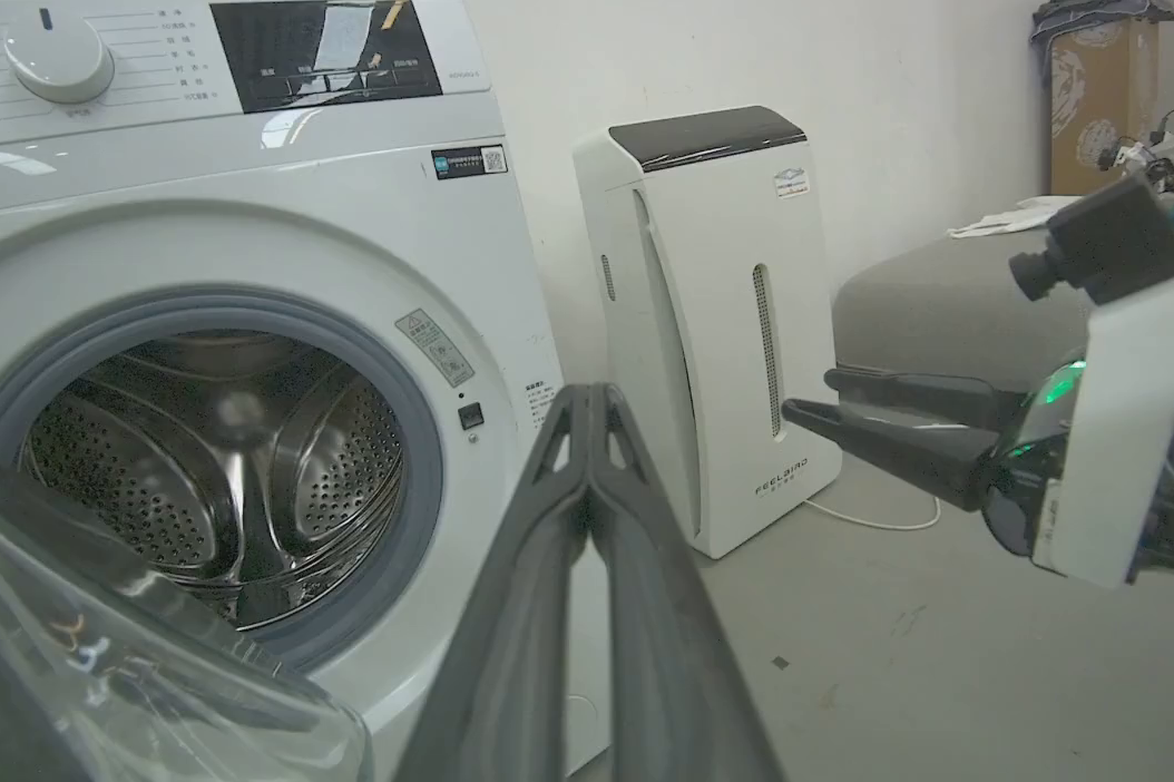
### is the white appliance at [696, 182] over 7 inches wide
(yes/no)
yes

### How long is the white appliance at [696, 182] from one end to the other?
74 centimeters, roughly.

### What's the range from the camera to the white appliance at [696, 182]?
Roughly 80 centimeters from the viewpoint.

